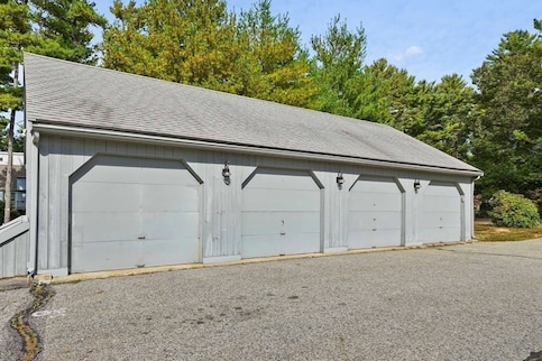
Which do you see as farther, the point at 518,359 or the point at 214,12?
the point at 214,12

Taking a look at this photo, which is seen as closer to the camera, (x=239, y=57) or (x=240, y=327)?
(x=240, y=327)

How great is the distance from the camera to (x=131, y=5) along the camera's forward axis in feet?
66.1

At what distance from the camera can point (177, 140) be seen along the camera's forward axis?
24.4 ft

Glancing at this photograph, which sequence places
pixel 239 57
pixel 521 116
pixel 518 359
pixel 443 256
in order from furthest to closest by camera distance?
pixel 521 116
pixel 239 57
pixel 443 256
pixel 518 359

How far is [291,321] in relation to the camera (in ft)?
14.6

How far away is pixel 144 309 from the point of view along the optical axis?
15.7 feet

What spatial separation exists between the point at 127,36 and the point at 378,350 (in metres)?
19.6

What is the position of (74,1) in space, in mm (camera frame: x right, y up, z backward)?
(-8420, 7677, -15546)

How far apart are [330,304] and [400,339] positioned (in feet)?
4.40

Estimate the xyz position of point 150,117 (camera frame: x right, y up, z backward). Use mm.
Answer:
(-2608, 1382, -7982)

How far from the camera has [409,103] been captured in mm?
30052

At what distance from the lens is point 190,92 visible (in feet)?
37.1

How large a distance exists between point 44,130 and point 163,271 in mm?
3260

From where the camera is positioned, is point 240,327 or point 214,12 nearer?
point 240,327

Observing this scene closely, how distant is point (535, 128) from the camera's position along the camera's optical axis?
27.8m

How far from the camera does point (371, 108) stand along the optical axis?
22056mm

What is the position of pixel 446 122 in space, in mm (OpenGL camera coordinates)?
(13789, 4594, -29398)

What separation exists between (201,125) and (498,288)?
6.67 m

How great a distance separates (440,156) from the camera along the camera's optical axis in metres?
14.3

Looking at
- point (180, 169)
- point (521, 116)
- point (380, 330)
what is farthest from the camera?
point (521, 116)

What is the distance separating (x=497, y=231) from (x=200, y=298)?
15279 mm

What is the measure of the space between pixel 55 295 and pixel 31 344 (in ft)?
6.14
